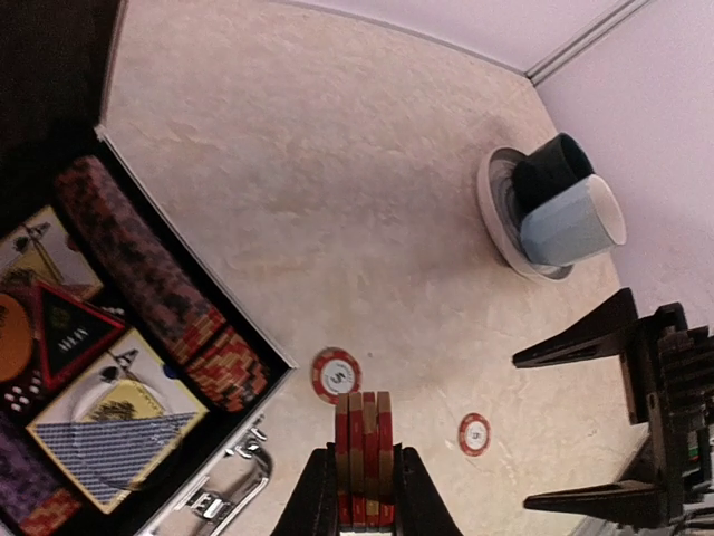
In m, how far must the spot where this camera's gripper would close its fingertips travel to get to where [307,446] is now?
0.178

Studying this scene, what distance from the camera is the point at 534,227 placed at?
412 millimetres

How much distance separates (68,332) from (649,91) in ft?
2.879

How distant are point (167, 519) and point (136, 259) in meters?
0.160

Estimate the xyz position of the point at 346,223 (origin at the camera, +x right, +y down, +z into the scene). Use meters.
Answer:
(-0.010, -0.038, 0.331)

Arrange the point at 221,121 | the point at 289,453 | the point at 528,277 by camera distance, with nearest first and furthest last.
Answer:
the point at 289,453 → the point at 221,121 → the point at 528,277

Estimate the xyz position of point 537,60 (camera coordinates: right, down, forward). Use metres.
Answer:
(0.373, -0.433, 0.686)

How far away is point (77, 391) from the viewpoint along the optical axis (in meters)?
0.169

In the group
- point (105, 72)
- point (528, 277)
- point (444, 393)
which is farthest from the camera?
point (528, 277)

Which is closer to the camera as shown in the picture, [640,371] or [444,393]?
[640,371]

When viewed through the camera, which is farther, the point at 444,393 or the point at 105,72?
the point at 444,393

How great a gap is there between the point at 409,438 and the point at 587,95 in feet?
2.447

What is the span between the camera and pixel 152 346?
204 millimetres

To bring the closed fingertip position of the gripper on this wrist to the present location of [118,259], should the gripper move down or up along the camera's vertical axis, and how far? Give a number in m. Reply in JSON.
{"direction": "up", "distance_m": 0.056}

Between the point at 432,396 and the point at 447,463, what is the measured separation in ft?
0.204

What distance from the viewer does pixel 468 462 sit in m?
0.316

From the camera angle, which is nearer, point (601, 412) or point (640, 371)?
point (640, 371)

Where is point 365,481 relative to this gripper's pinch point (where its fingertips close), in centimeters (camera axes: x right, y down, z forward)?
(0.0, -0.2, -1.2)

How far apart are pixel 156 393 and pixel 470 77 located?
1.905 ft

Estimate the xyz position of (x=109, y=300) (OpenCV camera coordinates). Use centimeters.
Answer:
(-14.5, 1.9, 19.8)

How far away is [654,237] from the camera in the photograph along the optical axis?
58.5cm

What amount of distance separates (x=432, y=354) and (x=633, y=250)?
1.817 feet

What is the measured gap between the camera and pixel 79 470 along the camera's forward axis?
0.156 meters

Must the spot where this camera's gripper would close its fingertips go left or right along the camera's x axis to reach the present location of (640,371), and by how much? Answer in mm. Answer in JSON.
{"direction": "right", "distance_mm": 157}

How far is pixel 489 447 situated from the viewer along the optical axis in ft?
1.095

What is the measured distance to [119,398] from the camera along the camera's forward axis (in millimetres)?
180

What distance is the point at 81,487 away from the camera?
0.154m
